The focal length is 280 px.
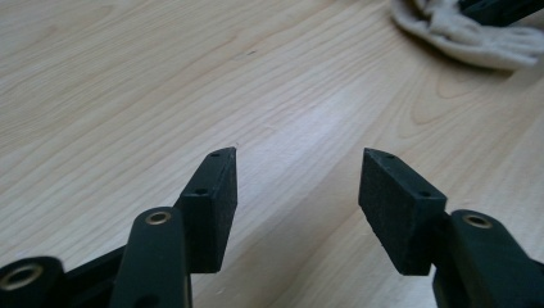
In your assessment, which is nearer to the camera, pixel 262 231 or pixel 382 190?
pixel 382 190

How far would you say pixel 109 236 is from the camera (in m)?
0.124

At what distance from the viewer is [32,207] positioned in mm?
130

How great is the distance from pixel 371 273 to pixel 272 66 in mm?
134

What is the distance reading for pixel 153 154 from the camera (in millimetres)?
146

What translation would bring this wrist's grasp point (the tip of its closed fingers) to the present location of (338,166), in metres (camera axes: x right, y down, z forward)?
(0.025, -0.001, 0.032)

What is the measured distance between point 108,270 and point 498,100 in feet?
0.715

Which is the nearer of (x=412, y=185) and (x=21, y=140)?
(x=412, y=185)

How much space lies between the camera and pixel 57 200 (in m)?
0.132

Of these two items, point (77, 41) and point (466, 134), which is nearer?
point (466, 134)

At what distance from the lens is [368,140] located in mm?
155

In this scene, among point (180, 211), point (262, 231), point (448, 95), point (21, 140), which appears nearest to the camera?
point (180, 211)

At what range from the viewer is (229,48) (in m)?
0.192

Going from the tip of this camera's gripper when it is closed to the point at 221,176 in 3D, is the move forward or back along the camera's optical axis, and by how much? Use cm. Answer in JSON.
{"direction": "back", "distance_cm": 3.2}

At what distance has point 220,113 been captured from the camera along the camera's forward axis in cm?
16.2

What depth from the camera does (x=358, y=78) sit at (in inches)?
7.07

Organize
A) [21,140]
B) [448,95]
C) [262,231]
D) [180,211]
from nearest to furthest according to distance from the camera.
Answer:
[180,211], [262,231], [21,140], [448,95]

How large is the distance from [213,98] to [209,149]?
0.037 metres

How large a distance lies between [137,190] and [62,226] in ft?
0.115

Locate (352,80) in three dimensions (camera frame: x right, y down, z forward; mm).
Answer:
(51, -48, 179)

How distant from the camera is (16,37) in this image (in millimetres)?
192

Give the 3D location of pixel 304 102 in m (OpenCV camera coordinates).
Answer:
(0.020, -0.031, 0.168)

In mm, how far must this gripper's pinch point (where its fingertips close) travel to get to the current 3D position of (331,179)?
35

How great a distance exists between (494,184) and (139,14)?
10.11 inches

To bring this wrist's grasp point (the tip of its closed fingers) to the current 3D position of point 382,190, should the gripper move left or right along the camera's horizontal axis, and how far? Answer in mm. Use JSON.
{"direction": "right", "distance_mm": 24}

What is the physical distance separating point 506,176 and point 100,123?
0.221m

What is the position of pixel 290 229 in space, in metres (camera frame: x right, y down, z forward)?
(0.008, 0.034, 0.128)
